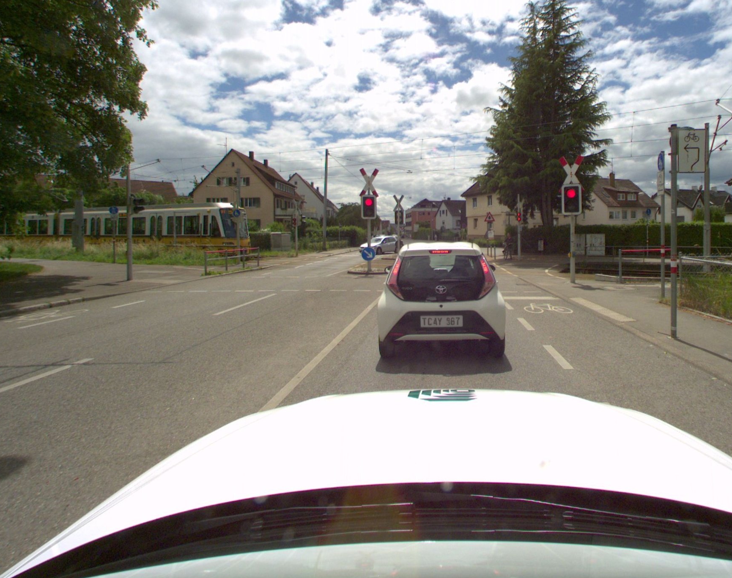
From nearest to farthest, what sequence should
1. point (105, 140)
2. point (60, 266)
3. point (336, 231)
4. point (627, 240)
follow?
point (105, 140), point (60, 266), point (627, 240), point (336, 231)

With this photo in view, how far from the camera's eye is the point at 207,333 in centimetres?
729

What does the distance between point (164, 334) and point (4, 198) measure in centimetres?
1379

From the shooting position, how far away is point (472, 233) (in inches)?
2176

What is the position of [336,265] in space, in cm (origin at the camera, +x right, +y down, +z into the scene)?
(-142, -128, 2278)

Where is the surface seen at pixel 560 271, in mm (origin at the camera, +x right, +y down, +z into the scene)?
(9309, -733, 18322)

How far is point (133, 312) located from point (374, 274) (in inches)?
347

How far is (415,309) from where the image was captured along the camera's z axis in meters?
5.07

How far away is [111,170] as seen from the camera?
16810 millimetres

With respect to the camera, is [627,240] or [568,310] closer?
[568,310]

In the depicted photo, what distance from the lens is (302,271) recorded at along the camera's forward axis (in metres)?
19.7

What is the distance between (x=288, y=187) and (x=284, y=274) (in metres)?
51.1

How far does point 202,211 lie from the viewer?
89.5 feet

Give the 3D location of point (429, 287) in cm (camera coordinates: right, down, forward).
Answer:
(81, -2, 510)

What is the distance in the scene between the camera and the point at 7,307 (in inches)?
419

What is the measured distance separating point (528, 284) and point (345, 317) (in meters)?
7.39

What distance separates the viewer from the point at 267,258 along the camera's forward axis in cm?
3092

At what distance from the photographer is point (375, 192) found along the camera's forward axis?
17306 millimetres

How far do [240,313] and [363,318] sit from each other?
2.68 meters

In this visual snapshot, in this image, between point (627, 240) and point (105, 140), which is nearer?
point (105, 140)

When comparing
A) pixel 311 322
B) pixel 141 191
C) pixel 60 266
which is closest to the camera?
pixel 311 322

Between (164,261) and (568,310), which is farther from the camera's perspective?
(164,261)

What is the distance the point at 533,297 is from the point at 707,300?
3760 millimetres
